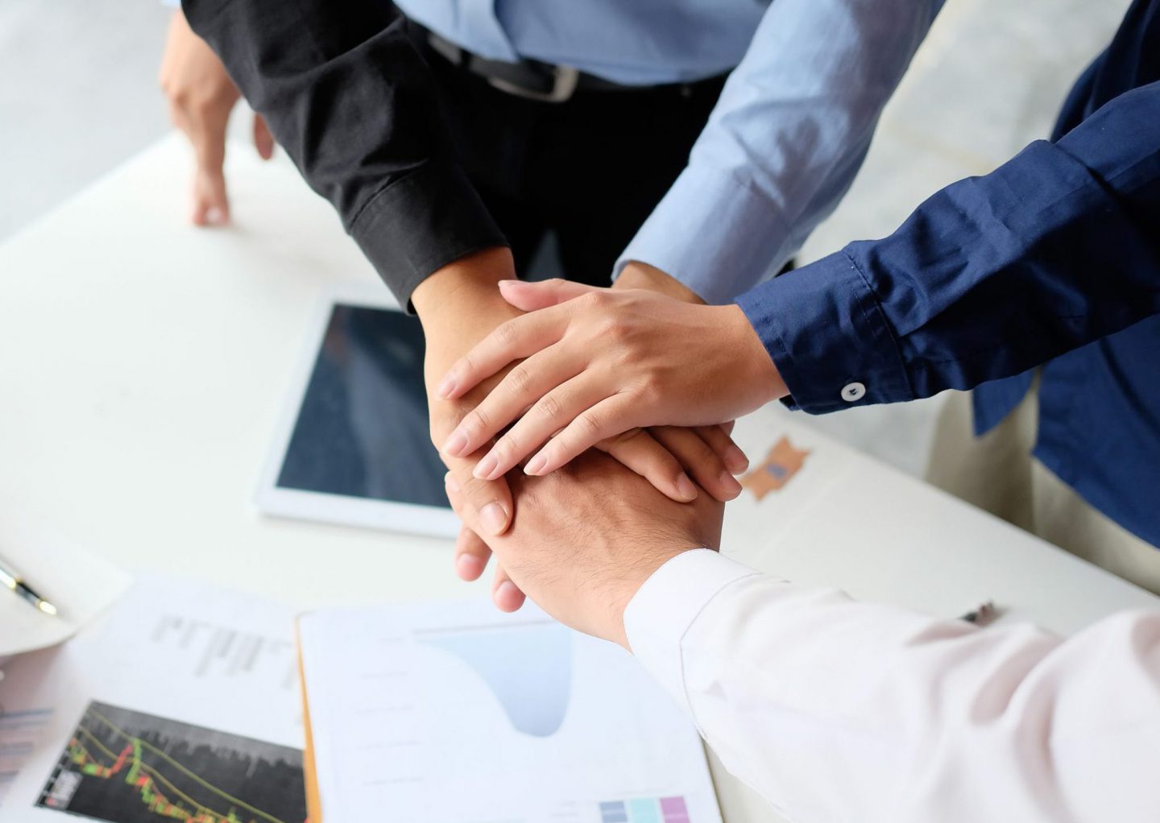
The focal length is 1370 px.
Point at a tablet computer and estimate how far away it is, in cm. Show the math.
Location: (360, 423)
Edges: (358, 287), (360, 525)
Span in the image = √((360 − 358)² + (525 − 287)²) = 238 px
Physical span ≈ 15.5 cm
Distance from the camera = focal length × physical span / span in the image = 1370 × 15.5 / 238 = 89.2 cm
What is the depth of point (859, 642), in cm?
61.0
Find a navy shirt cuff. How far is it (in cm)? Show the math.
Location: (827, 337)
Edges: (776, 277), (888, 403)
Span in the image = √((888 − 776)² + (403 − 277)²) = 169 px
Physical span ≈ 9.4 cm
Distance from the camera = focal length × physical span / span in the image = 1370 × 9.4 / 169 = 76.2 cm
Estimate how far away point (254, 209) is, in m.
1.028
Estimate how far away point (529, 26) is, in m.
0.921
